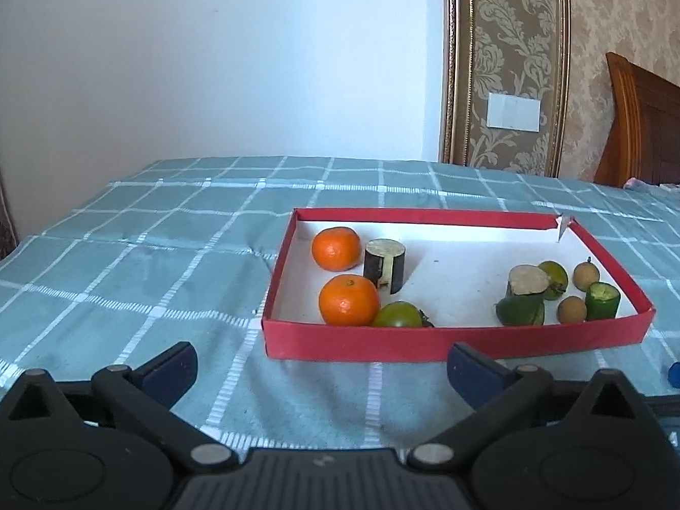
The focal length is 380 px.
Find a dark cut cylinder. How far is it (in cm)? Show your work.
Location: (384, 264)
Edge pixels: (382, 287), (386, 238)
Size in pixels = sqrt((386 - 382)**2 + (287 - 238)**2) = 49 px
Real size ~ 4.0 cm
Depth = focal length * real size / size in pixels = 380 * 4.0 / 49 = 31.0 cm
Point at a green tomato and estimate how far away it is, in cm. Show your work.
Location: (399, 316)
Edge pixels: (377, 314), (420, 314)
Size in pixels = 420 - 377 = 43 px
Real size ~ 2.8 cm
Depth = focal length * real size / size in pixels = 380 * 2.8 / 43 = 24.7 cm
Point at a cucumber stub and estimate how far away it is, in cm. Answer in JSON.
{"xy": [603, 299], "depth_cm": 24.4}
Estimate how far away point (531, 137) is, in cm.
87.7
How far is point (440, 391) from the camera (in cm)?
21.7
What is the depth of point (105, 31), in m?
0.70
